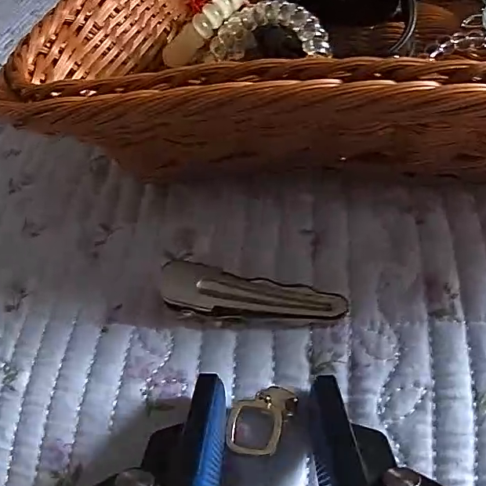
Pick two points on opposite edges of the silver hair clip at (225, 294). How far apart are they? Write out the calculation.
True span ≈ 5.4 cm
Edge pixels: (159, 280), (336, 320)
Apparent span = √((336 − 159)² + (320 − 280)²) = 181 px
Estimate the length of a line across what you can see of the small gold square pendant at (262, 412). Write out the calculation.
True span ≈ 1.8 cm
Edge pixels: (259, 456), (264, 388)
Apparent span = √((264 − 259)² + (456 − 388)²) = 68 px
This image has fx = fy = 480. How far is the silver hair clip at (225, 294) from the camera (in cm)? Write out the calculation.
Depth = focal length × true span ÷ apparent span = 480 × 5.4 ÷ 181 = 14.3 cm
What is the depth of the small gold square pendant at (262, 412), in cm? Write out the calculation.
Depth = focal length × true span ÷ apparent span = 480 × 1.8 ÷ 68 = 12.7 cm
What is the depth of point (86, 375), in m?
0.138
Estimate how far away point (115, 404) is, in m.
0.131
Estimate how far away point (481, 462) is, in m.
0.107
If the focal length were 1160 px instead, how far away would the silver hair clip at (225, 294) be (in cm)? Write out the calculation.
Depth = focal length × true span ÷ apparent span = 1160 × 5.4 ÷ 181 = 34.6 cm
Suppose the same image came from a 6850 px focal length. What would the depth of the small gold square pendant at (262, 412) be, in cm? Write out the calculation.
Depth = focal length × true span ÷ apparent span = 6850 × 1.8 ÷ 68 = 181.3 cm
